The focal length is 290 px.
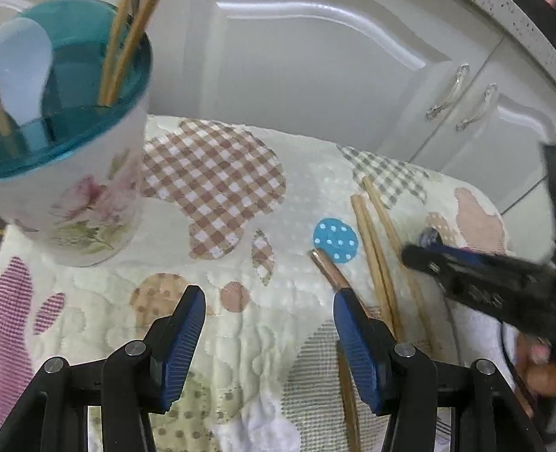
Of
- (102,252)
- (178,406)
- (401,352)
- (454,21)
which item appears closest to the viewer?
(401,352)

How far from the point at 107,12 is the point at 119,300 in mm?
181

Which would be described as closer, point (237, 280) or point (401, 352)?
point (401, 352)

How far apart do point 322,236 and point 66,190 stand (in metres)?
0.19

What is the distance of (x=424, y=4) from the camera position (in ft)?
0.73

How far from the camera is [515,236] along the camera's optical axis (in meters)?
0.61

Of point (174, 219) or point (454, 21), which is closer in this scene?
point (174, 219)

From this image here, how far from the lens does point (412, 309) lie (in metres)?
0.22

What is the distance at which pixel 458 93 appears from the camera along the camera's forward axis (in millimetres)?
328

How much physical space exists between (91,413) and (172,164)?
0.20m

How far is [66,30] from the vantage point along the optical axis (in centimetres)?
11.1

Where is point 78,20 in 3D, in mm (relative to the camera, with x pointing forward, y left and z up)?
(110, 119, 125)

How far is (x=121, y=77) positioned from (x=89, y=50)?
1.75 inches

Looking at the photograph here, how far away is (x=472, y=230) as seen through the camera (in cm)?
30.5

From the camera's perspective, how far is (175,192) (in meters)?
0.22

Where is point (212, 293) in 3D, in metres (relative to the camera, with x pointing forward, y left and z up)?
(0.187, 0.044, -0.045)

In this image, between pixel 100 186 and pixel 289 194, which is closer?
pixel 100 186

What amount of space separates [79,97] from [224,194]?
0.443 ft

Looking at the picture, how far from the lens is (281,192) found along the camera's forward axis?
246mm

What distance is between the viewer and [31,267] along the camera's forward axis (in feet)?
0.50

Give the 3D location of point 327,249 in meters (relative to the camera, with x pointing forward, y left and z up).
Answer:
(0.230, -0.040, -0.019)

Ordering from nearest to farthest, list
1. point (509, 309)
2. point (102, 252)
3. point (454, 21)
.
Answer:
1. point (509, 309)
2. point (102, 252)
3. point (454, 21)

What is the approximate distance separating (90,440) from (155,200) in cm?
18.1
